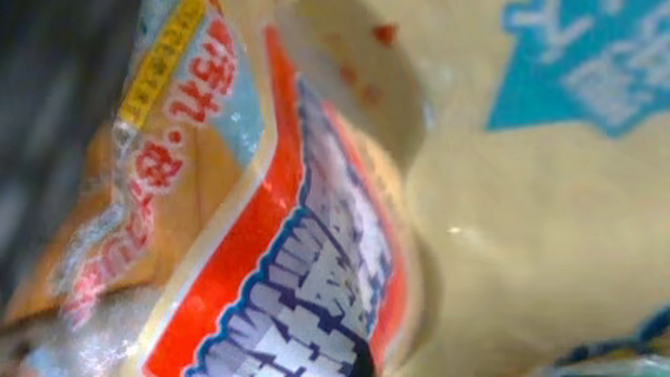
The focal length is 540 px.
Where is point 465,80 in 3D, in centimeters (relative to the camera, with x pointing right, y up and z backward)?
(2.8, 2.3, -11.2)

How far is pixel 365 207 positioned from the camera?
0.11 metres

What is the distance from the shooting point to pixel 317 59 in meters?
0.11

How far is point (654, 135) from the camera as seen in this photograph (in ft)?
0.36

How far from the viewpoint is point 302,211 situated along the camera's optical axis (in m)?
0.11

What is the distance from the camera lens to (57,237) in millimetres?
143

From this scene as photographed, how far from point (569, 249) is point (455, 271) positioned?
0.083 feet

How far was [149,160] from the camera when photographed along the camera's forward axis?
12.6 cm

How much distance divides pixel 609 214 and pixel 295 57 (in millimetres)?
75

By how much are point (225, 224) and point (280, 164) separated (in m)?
0.02

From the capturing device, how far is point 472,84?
112 mm

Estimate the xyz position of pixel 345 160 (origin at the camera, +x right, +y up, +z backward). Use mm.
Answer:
(3, 6, -111)

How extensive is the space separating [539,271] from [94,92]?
0.365 feet

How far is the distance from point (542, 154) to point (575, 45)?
2.3 centimetres

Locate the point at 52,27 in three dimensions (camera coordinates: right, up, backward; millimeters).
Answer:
(-62, 35, -125)

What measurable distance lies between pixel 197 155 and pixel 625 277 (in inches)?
3.83

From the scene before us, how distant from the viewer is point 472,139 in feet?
0.38

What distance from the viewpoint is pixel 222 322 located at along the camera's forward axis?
114 mm
